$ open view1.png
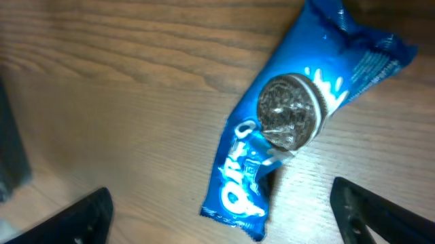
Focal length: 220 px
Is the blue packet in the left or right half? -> Right
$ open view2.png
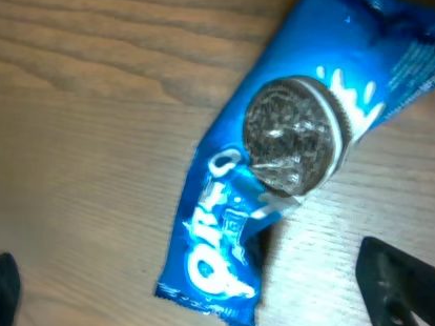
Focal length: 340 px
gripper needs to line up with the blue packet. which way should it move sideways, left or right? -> Right
